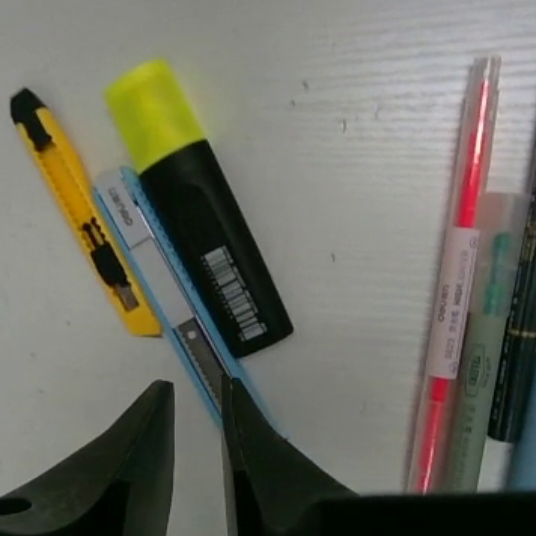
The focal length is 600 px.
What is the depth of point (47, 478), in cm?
8.7
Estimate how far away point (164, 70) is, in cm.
20.5
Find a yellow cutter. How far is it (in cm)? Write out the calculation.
Position in the image: (85, 220)
Endpoints: (20, 90), (152, 336)
Span in pixels = sqrt((152 - 20)**2 + (336 - 90)**2) = 279 px
True span ~ 10.5 cm
Depth = focal length * true span / span in pixels = 600 * 10.5 / 279 = 22.6 cm
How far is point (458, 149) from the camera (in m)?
0.191
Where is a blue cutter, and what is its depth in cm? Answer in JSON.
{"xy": [155, 252], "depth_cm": 21.4}
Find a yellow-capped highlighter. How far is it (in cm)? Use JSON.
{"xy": [210, 234], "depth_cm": 20.2}
